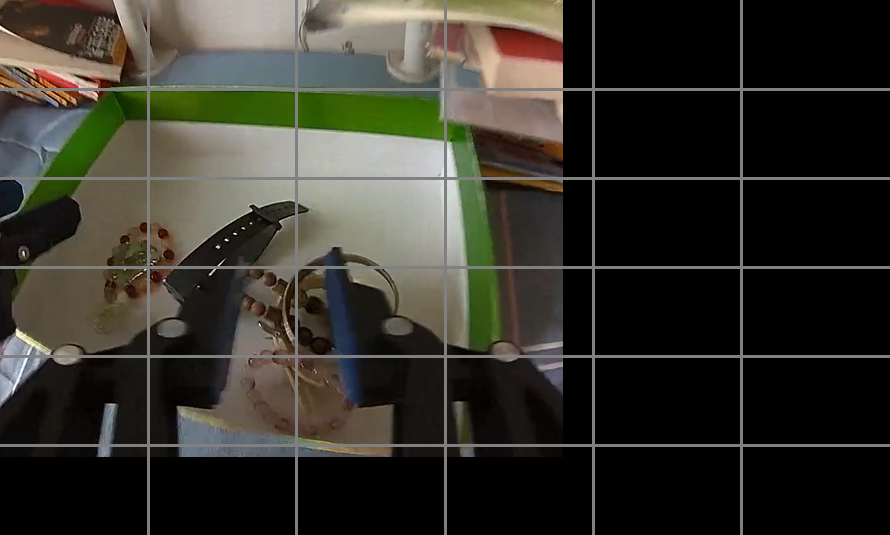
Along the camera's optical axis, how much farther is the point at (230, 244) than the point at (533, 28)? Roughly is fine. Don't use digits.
ten centimetres
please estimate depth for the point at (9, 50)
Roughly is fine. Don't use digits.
thirty centimetres
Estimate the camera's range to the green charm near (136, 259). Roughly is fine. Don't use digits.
twenty-five centimetres
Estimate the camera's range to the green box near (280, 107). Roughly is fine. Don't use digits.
twenty-four centimetres
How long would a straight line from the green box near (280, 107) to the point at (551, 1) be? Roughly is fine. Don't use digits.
nineteen centimetres
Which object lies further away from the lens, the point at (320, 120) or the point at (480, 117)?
the point at (320, 120)
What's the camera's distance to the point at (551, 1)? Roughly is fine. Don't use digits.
eleven centimetres
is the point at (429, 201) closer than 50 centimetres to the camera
yes
